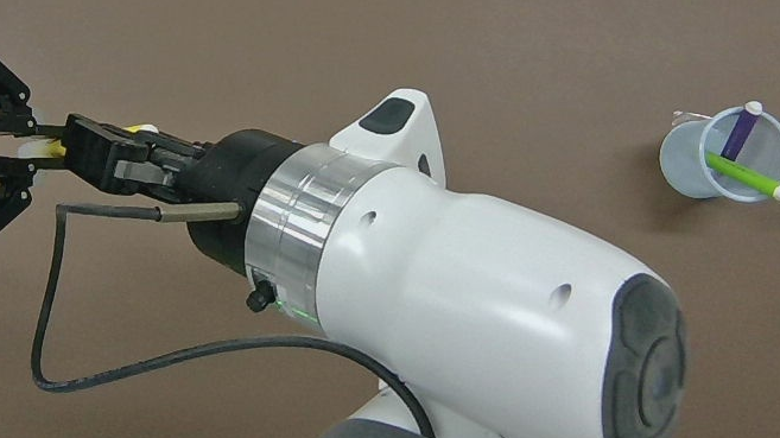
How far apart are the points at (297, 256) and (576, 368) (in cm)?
12.8
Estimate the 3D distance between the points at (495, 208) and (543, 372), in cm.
6.9
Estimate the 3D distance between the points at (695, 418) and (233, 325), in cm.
48.8
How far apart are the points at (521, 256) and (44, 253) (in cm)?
65.7
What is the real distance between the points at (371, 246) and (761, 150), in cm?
65.3
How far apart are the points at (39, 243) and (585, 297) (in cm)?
68.3
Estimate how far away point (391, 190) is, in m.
0.355
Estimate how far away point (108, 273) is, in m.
0.853
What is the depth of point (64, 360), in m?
0.840
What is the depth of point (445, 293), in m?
0.311
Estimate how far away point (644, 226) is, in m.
0.862
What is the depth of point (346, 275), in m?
0.344
